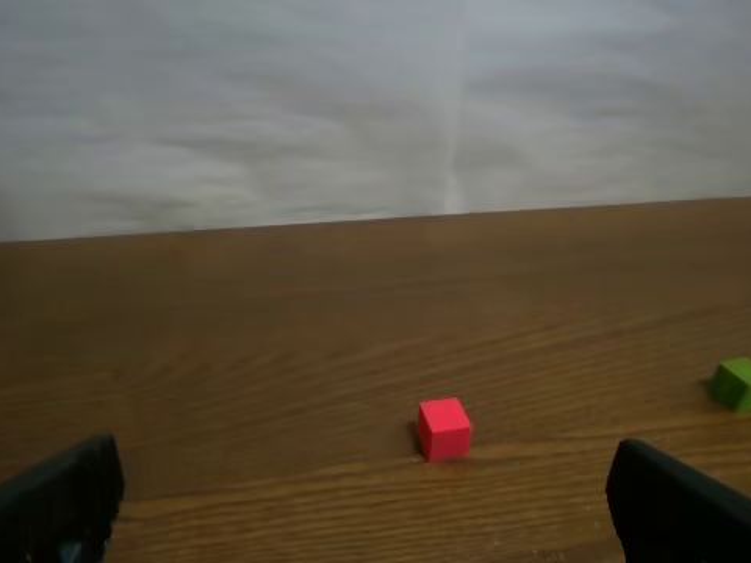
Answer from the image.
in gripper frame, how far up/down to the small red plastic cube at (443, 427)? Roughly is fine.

14 cm down

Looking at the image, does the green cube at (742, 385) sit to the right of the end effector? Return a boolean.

true

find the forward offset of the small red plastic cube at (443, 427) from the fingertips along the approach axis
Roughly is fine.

17 cm

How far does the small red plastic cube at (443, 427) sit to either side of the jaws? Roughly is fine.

4 cm to the right

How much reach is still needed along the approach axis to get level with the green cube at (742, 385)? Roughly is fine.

23 cm

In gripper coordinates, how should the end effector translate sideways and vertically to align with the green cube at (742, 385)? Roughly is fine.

26 cm to the right, then 15 cm down

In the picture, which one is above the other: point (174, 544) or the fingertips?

the fingertips

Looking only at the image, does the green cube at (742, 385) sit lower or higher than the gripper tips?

higher

